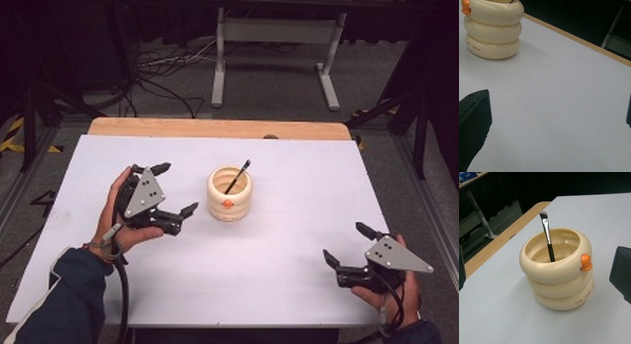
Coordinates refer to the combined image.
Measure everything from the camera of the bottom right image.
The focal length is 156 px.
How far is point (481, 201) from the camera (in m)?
2.259
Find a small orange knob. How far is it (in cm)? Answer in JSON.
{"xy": [587, 262], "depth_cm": 18.6}
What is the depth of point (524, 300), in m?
0.282
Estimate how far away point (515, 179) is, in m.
1.386
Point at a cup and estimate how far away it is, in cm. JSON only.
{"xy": [557, 270], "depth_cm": 18.9}
